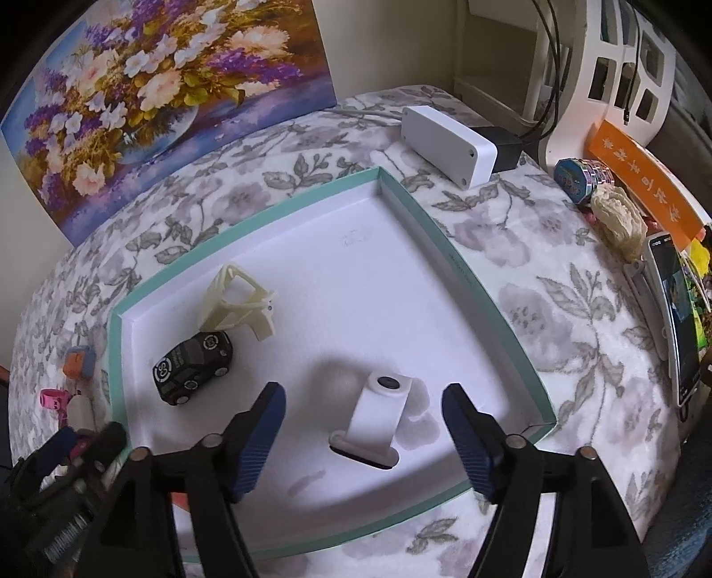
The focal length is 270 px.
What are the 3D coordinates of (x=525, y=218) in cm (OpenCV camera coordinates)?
(15.2, -8.8, 21.0)

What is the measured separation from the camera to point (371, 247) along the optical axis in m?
0.207

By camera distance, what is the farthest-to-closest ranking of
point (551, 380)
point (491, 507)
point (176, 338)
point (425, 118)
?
point (425, 118)
point (176, 338)
point (551, 380)
point (491, 507)

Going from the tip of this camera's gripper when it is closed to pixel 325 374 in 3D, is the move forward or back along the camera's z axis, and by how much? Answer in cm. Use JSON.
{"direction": "forward", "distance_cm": 4.2}

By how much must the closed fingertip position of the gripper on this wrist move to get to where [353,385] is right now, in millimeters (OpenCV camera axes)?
(-6, 9, 37)

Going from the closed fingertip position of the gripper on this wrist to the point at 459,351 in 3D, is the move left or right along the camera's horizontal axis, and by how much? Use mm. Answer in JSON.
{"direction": "right", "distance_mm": 62}

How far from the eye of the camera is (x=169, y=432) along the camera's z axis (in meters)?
0.162

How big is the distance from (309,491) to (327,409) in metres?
0.055

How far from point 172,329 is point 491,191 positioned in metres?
0.321

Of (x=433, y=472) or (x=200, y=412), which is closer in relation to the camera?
(x=433, y=472)

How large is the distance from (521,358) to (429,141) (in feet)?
0.724

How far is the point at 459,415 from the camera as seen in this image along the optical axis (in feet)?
0.294

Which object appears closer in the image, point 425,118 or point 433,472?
point 433,472

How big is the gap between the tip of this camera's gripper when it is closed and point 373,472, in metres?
0.061

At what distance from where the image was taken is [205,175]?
292 mm

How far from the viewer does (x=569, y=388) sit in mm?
148

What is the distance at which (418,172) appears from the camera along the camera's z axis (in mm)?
243

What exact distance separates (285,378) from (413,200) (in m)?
0.155

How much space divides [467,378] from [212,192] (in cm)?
32.6

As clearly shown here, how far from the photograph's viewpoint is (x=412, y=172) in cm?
24.4

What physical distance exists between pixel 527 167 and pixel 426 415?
0.946 ft

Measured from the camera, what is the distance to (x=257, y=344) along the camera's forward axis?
0.605 ft

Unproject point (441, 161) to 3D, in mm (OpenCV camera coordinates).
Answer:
(79, -149, 231)

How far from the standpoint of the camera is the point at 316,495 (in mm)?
140

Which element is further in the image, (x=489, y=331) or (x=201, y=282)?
(x=201, y=282)

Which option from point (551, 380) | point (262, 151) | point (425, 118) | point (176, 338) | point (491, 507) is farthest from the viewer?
point (262, 151)

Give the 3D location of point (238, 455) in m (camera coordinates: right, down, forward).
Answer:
(-0.035, 0.041, 0.066)
